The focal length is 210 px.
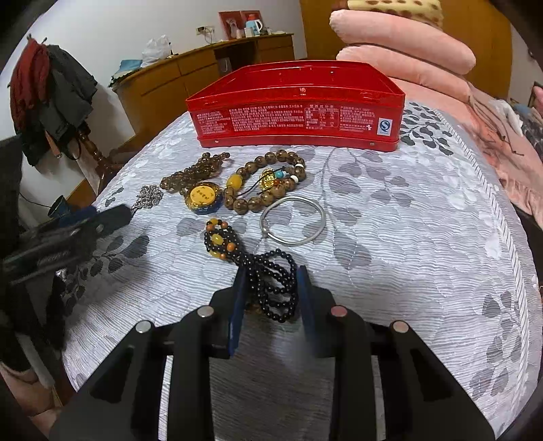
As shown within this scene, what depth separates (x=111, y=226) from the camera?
0.13 meters

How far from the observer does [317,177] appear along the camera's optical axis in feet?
0.59

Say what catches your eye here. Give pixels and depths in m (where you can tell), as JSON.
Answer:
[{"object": "black bead necklace", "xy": [268, 268]}, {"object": "coat stand", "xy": [51, 88]}, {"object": "leaf-patterned bedspread", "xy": [407, 237], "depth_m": 0.126}, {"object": "wooden bead bracelet", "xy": [268, 180]}, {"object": "open red tin", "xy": [295, 112], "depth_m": 0.186}, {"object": "silver bangle", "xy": [294, 221]}]

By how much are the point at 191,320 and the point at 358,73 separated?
0.43 metres

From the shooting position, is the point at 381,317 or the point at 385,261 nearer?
the point at 381,317

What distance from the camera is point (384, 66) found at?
57.7cm

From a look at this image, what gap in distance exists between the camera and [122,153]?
1226mm

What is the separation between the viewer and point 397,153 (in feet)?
0.62

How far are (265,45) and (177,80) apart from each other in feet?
3.77

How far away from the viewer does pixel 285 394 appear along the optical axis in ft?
0.26

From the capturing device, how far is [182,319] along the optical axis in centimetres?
7.0

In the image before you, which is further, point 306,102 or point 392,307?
point 306,102

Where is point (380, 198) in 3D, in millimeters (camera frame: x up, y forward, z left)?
(20, 153, -88)

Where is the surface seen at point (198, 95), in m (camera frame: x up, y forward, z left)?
(0.164, 0.221, 0.096)

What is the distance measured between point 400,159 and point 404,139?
53 mm

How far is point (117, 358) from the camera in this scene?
1.77 inches

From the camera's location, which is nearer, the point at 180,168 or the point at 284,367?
the point at 284,367

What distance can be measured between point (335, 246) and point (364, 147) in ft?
0.42
